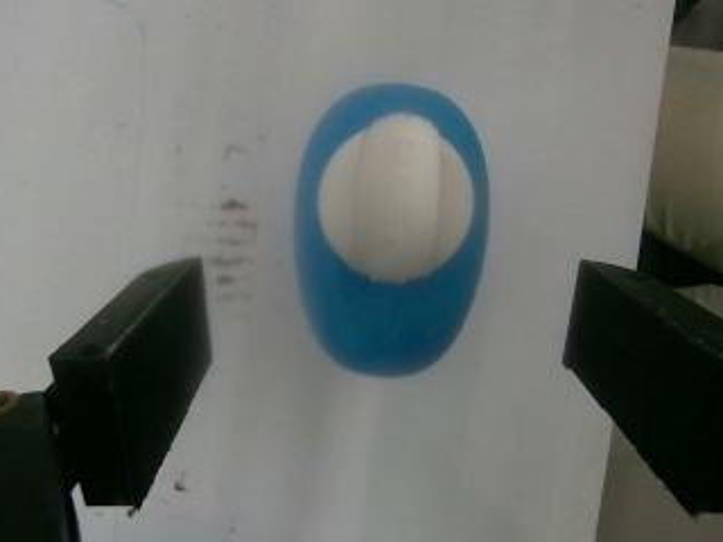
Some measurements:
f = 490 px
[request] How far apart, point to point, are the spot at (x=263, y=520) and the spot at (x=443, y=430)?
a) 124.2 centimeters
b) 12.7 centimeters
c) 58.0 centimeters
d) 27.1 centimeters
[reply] b
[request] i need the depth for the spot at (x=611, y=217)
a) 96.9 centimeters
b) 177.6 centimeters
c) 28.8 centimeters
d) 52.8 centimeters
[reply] c
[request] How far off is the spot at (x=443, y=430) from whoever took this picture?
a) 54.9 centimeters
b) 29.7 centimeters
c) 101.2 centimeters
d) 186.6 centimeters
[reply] b
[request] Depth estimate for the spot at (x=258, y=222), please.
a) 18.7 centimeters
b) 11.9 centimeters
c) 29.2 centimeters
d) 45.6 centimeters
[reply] c
